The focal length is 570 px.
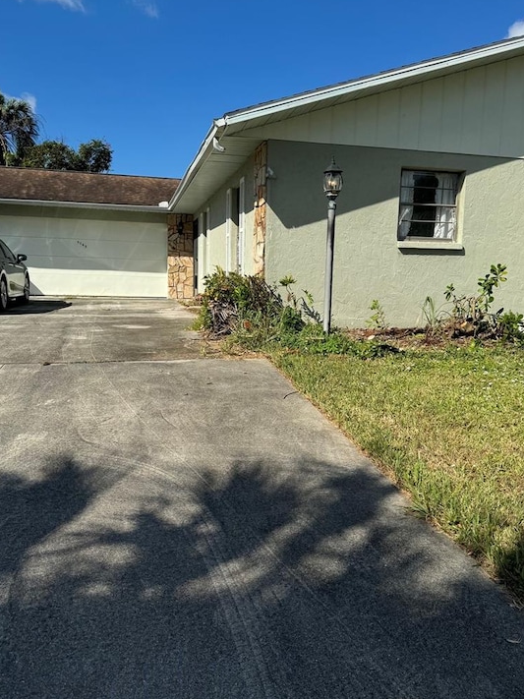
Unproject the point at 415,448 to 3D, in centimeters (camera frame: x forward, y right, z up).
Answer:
(385, 105, -68)

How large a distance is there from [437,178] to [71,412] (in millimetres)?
7035

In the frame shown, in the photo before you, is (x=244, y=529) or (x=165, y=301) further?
(x=165, y=301)

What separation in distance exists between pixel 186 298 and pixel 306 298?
866 centimetres

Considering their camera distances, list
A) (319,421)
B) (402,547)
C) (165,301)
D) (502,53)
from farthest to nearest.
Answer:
(165,301) → (502,53) → (319,421) → (402,547)

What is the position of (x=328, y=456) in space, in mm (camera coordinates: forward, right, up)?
(3897, 461, -736)

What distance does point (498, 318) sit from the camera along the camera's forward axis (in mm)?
7975

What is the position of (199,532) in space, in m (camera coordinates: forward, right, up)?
(2.92, -0.32, -0.93)

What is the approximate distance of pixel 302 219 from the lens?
8.45 metres

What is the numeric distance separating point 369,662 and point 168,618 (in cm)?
79

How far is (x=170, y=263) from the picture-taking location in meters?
16.7

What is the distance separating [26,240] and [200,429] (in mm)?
13361

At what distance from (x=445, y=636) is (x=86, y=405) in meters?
3.51

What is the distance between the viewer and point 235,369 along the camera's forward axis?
6.20 m

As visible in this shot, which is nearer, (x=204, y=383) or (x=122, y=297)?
(x=204, y=383)

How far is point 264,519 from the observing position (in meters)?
3.06

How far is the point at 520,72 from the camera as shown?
8.82m

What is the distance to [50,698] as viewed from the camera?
188 cm

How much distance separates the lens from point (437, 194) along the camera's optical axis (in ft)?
29.8

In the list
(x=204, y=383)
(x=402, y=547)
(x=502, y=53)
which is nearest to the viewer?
(x=402, y=547)

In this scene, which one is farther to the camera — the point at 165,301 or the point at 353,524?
the point at 165,301

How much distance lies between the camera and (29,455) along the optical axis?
12.5ft

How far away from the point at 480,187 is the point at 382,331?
2.90 m
